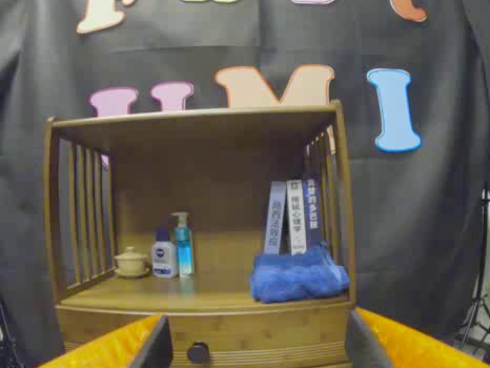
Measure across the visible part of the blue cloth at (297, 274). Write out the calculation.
Real size ≈ 16.6 cm
Opposite edges: (251, 282), (342, 268)
Apparent size = √((342 − 251)² + (282 − 268)²) = 92 px
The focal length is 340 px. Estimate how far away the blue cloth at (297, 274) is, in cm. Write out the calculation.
Distance from the camera = focal length × real size ÷ apparent size = 340 × 16.6 ÷ 92 = 61.3 cm
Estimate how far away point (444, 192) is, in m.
1.009
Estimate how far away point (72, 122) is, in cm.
57.9
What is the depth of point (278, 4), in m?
1.002
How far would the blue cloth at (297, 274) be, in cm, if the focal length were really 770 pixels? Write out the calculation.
Distance from the camera = focal length × real size ÷ apparent size = 770 × 16.6 ÷ 92 = 138.9 cm
